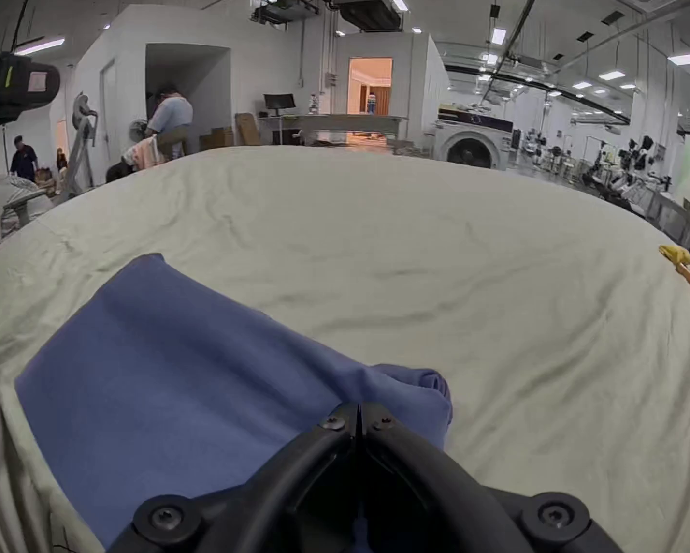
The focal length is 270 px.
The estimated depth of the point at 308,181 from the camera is 51.9cm.
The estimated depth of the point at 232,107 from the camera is 459.5cm.
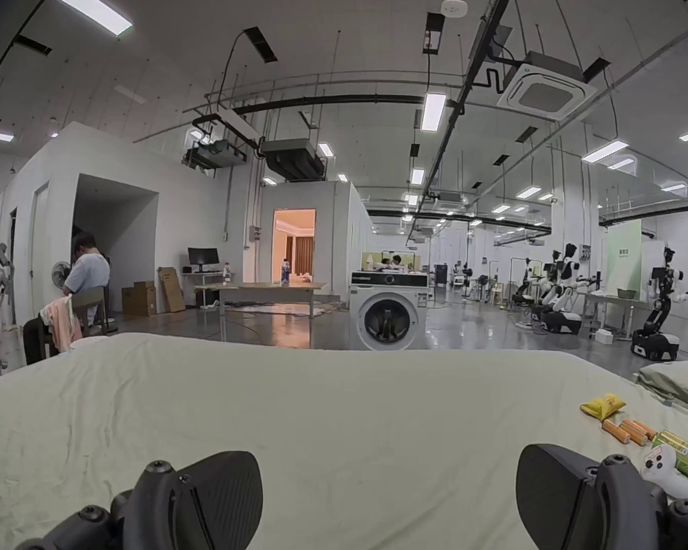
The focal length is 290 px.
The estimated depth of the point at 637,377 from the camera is 90.9cm.
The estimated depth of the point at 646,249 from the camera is 301.9cm.
